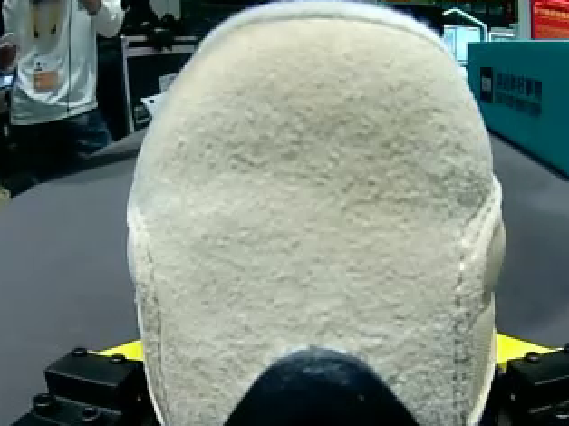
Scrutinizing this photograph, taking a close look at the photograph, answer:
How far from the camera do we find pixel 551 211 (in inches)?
9.71

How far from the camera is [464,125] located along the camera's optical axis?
6.3cm

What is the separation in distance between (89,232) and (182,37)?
2.358 m

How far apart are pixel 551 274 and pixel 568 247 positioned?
4.1 centimetres

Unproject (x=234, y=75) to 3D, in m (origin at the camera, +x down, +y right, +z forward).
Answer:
(-0.024, -0.009, 0.064)

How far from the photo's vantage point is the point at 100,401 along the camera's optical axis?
0.230 feet

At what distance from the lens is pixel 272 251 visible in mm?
62

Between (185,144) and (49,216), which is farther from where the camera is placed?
(49,216)

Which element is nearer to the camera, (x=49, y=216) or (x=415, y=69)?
(x=415, y=69)

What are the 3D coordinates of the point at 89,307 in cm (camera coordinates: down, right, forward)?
(5.2, -10.8, 18.9)

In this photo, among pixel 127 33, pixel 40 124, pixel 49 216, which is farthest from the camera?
pixel 127 33

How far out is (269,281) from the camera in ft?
0.202

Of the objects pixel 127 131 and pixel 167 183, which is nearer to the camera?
pixel 167 183

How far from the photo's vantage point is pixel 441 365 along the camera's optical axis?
60mm

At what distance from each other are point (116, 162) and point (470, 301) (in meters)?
0.499

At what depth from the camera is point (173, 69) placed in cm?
223.5

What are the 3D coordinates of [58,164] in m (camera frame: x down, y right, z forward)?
(-0.172, -0.862, 1.272)

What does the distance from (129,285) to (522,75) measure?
0.468 metres

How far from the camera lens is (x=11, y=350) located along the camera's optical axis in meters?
0.152

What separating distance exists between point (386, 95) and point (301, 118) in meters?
0.015

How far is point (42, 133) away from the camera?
1203 millimetres

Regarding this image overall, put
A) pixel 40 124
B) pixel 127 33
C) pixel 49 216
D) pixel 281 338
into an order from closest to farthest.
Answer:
pixel 281 338 < pixel 49 216 < pixel 40 124 < pixel 127 33

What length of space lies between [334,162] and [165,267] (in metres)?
0.035
